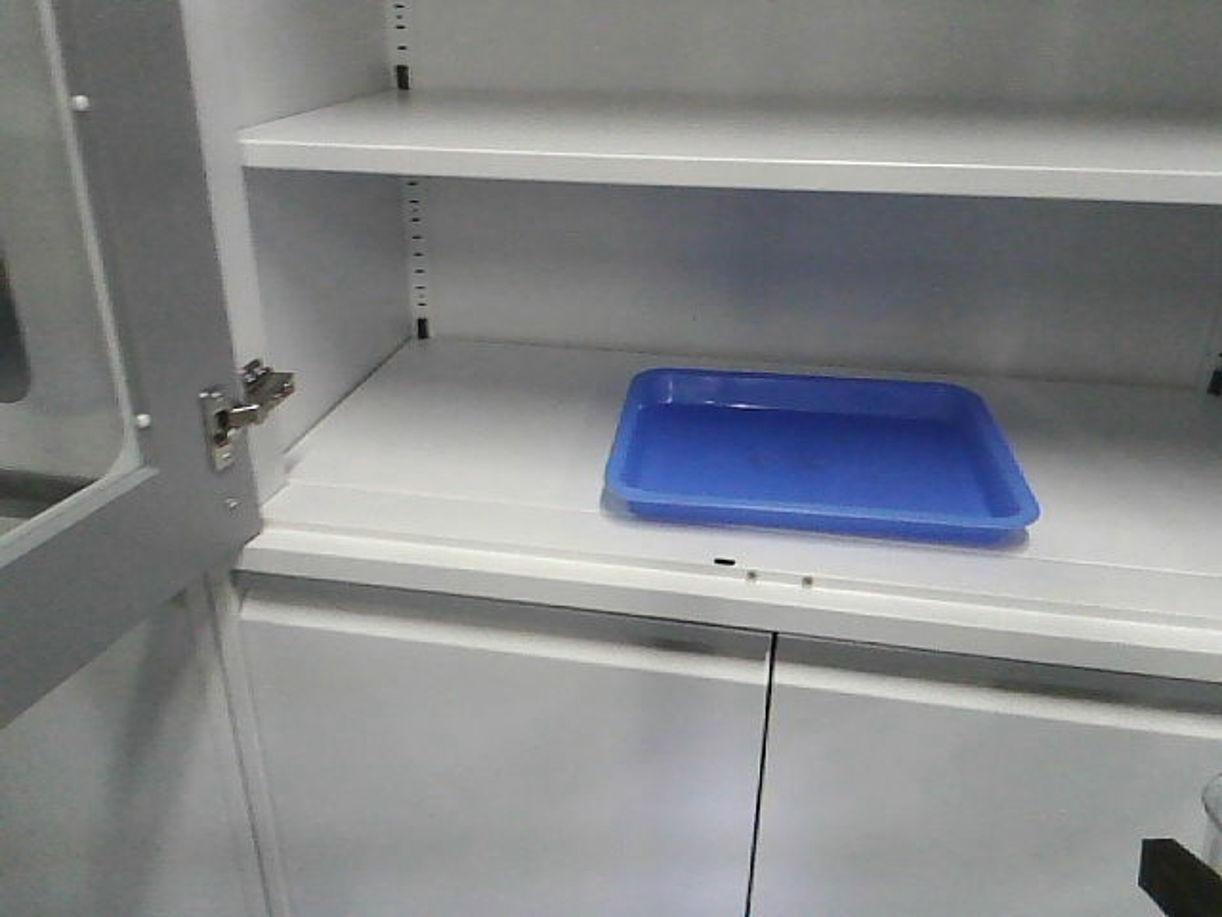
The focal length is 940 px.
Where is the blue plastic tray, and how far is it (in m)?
(936, 453), 0.841 m
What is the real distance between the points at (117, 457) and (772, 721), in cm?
55.4
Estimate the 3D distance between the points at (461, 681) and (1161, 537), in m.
0.563
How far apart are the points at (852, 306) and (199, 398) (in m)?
0.676
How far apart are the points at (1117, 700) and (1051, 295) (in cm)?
47.9
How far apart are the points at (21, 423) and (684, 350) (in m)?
0.652
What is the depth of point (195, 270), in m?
0.630
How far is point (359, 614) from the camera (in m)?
0.767
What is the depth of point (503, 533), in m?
0.736
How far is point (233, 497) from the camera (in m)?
0.700
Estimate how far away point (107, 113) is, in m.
0.553
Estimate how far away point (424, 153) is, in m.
0.680
